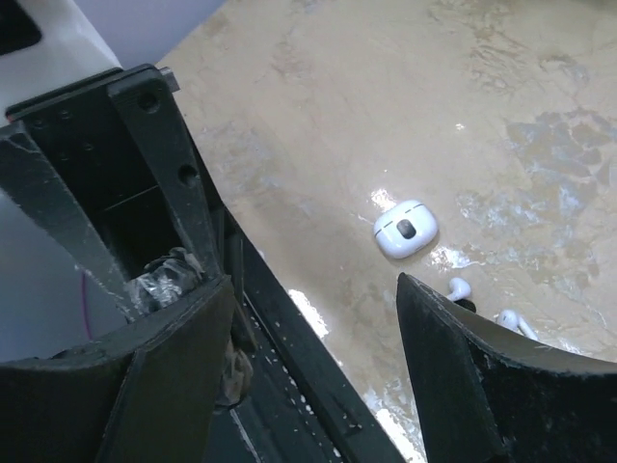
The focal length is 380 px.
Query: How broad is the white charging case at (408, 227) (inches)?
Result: I'd estimate 2.1 inches.
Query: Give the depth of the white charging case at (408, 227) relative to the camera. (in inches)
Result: It's 13.0 inches away.
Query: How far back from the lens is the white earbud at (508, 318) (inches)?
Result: 11.4 inches or so.
